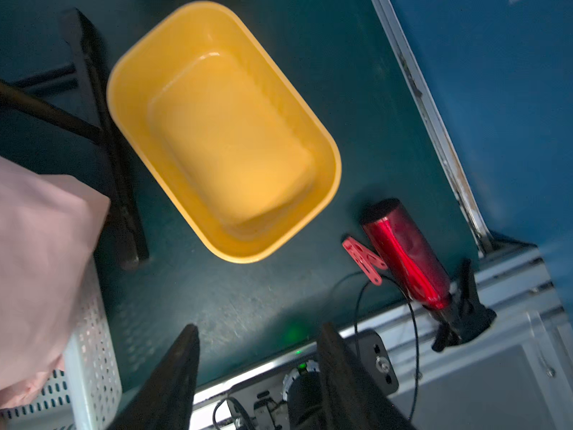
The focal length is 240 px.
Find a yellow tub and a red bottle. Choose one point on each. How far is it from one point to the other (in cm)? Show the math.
Yellow tub: pixel (330, 148), depth ≈ 25.4 cm
Red bottle: pixel (404, 254), depth ≈ 26.7 cm
Offset in the image plane ≈ 13.7 cm
Depth offset = 26.7 − 25.4 = 1.3 cm
Distance = √(offset in the image plane² + depth offset²) = √(13.7² + 1.3²) = 13.8 cm
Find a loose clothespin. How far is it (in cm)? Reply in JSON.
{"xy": [362, 261], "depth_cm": 30.5}
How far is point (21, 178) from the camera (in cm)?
15.4
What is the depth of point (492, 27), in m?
0.229
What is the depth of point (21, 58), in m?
0.323
